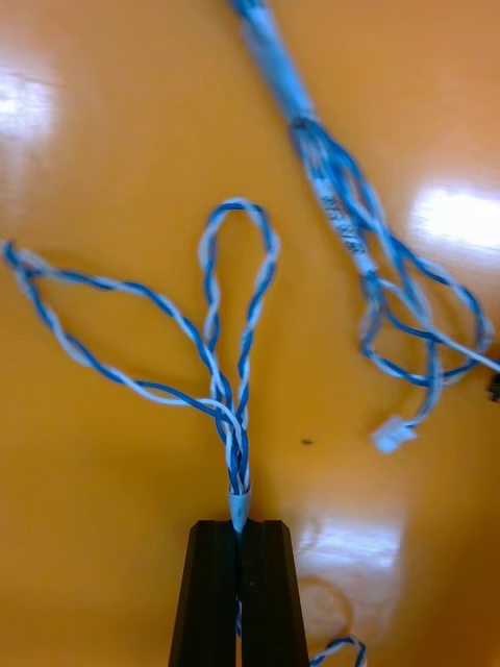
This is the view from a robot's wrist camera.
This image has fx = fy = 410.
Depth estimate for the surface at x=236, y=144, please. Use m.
0.079
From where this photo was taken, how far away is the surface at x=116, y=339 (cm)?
8.9
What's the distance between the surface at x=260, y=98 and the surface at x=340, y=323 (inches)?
1.9
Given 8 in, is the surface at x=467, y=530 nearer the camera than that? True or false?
True
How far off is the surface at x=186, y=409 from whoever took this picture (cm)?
9.4
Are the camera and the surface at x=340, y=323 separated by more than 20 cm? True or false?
False
